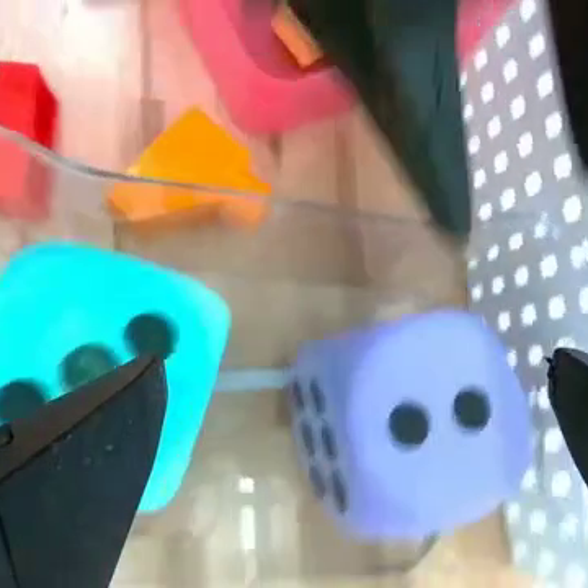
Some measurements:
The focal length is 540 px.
### In a 1x2 grid whose cells are indexed by increasing x, which cell contains the teal die at (85, 307), column 1 or column 0?
column 0

### Mirror the photo across its vertical centre line. From the purple die at (409, 399), which way is the teal die at (85, 307) now, left or right?
right

